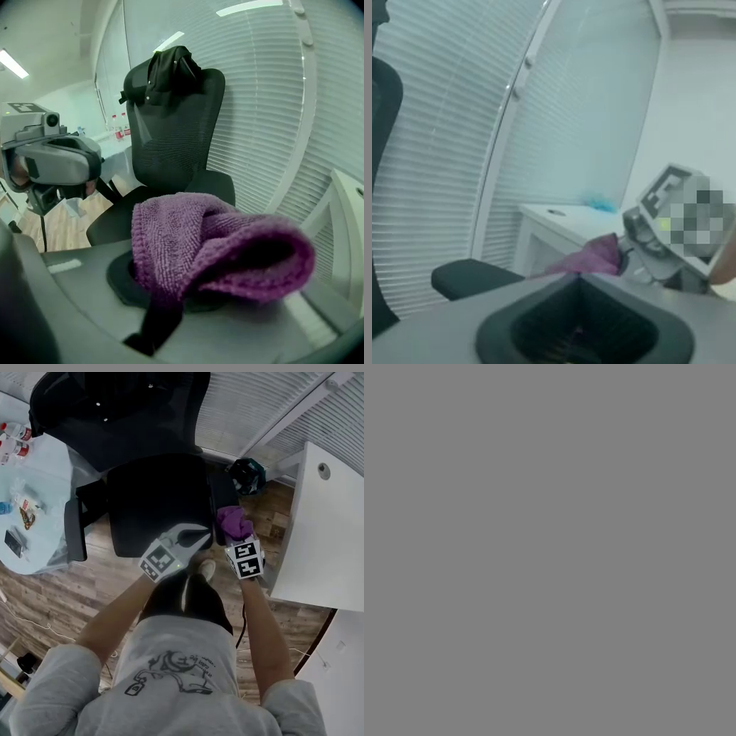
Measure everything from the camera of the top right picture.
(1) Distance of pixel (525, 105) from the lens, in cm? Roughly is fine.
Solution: Looks like 56 centimetres.
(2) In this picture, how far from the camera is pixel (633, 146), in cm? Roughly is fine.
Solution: Estimated at 124 centimetres.
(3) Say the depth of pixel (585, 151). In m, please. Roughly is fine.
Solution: 0.84 metres.
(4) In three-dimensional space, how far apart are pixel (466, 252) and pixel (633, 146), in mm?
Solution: Approximately 1224 millimetres.
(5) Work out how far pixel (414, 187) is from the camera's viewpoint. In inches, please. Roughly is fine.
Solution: 15 inches.
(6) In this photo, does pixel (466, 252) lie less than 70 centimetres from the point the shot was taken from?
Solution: Yes.
